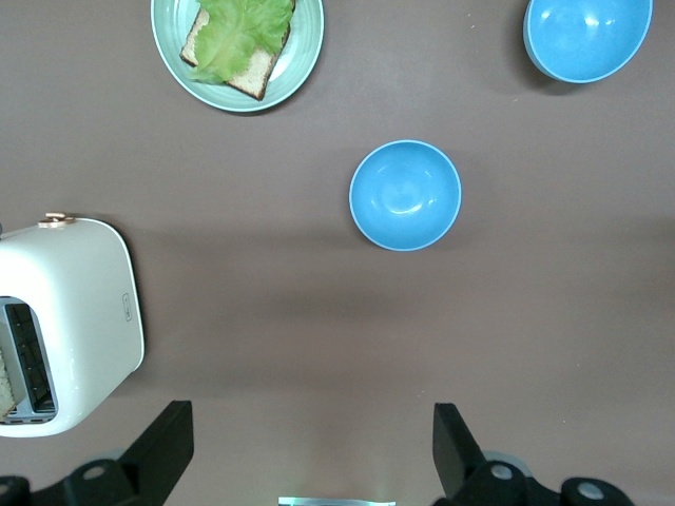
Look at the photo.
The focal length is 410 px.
Looking at the image, the duller blue bowl at (406, 187) is positioned relative to the toaster in this vertical direction: up.
from the camera's view, the duller blue bowl at (406, 187) is, relative to the toaster, on the right.
